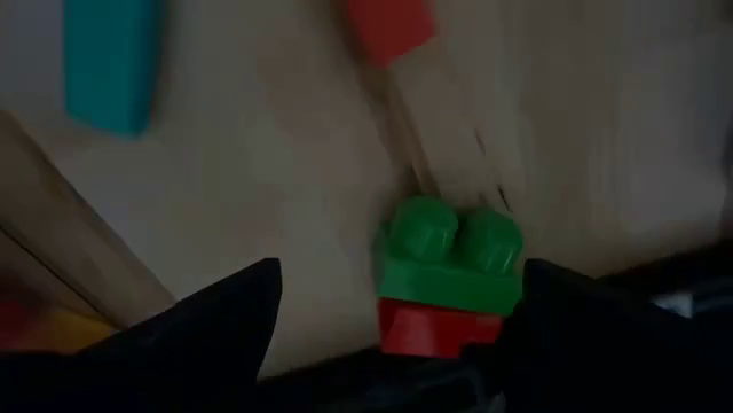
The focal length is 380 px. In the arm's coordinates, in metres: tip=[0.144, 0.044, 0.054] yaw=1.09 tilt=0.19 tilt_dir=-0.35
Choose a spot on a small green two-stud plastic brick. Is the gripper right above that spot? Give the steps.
Small green two-stud plastic brick: pixel (447, 254)
Going straight down, the gripper lands at: (390, 173)
Error right in the picture ≈ 0.024 m
Error up in the picture ≈ -0.026 m
Picture right, in the arm's axes = (cos(yaw), sin(yaw)) = (cos(1.09), sin(1.09)) = (0.462, 0.887)
Picture up, in the arm's axes = (-sin(yaw), cos(yaw)) = (-0.887, 0.462)
Move = error right × picture right + error up × picture up = 0.024 × (0.462, 0.887) + (-0.026) × (-0.887, 0.462) = (0.034, 0.009) m
New position = tip + move = (0.144, 0.044) + (0.034, 0.009) = (0.178, 0.053) m
Length of the move = √(0.034² + 0.009²) = 0.035 m
Lined up (within 0.02 m)? 0.035 ≥ 0.02, so no
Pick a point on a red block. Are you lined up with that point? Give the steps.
Red block: pixel (393, 23)
Going straight down, the gripper lands at: (390, 173)
Error right in the picture ≈ -0.001 m
Error up in the picture ≈ 0.061 m
Picture right, in the arm's axes = (cos(yaw), sin(yaw)) = (cos(1.09), sin(1.09)) = (0.462, 0.887)
Picture up, in the arm's axes = (-sin(yaw), cos(yaw)) = (-0.887, 0.462)
Move = error right × picture right + error up × picture up = -0.001 × (0.462, 0.887) + 0.061 × (-0.887, 0.462) = (-0.055, 0.027) m
New position = tip + move = (0.144, 0.044) + (-0.055, 0.027) = (0.089, 0.071) m
Length of the move = √((-0.055)² + 0.027²) = 0.061 m
Lined up (within 0.02 m)? 0.061 ≥ 0.02, so no
